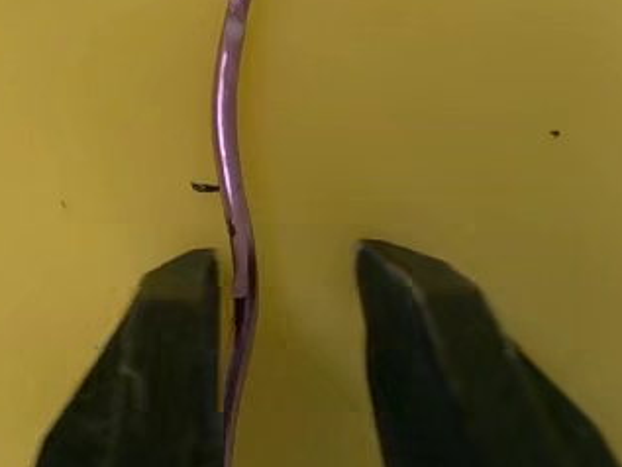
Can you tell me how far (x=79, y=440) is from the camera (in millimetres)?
67

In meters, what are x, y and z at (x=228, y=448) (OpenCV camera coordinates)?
(-0.011, 0.027, 0.099)

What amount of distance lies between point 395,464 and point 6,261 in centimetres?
5.7

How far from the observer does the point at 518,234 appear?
4.25 inches

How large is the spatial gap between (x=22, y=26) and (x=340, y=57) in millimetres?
44

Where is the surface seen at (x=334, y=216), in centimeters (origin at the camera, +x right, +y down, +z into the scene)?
(0.3, -0.2, 10.5)

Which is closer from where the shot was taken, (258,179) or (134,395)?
(134,395)

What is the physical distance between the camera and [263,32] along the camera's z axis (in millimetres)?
102

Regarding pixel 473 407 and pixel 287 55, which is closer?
pixel 473 407

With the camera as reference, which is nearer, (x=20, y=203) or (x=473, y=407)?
(x=473, y=407)

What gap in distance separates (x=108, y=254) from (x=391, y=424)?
1.71 inches

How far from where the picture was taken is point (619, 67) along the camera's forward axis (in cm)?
10.8

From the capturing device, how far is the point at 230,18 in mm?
102

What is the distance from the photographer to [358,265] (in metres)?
0.104

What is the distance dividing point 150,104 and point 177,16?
0.49 inches

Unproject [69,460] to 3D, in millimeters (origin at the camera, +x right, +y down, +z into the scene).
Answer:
(-21, 20, 66)

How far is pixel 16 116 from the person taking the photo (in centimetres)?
10.1

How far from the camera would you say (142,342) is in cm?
7.6

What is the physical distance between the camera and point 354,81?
10.4 centimetres

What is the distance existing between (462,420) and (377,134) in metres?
0.047
